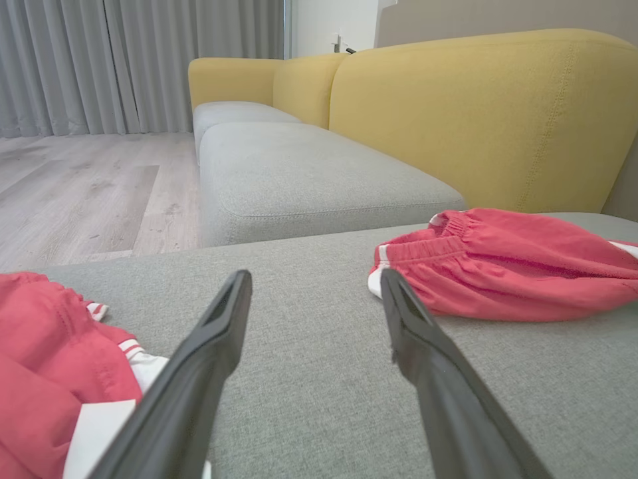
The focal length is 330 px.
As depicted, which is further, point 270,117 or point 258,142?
point 270,117

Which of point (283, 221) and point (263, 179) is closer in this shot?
point (283, 221)

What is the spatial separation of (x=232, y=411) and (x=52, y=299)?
14.4 cm

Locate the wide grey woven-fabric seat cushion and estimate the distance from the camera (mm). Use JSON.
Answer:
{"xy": [321, 400], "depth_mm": 186}

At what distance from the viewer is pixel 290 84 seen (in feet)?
6.911

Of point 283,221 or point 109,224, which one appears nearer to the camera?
point 283,221

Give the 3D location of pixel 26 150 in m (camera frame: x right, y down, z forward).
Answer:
(-2.194, -0.676, 2.358)

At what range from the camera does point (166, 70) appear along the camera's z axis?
301.9 centimetres

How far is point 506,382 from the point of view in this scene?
0.670 feet

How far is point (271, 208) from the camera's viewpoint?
1.942ft

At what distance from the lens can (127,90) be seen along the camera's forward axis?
296.1 centimetres

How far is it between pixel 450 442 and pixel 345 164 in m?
0.754

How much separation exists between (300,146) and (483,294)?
2.541 ft

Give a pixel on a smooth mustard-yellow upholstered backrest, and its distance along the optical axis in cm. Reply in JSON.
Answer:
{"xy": [487, 120], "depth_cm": 74.4}

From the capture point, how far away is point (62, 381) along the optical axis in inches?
6.44

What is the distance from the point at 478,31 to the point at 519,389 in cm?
127.9

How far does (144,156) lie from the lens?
2.283 metres

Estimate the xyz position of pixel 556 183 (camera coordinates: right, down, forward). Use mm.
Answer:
(502, -117, 686)

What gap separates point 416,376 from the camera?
0.082 m
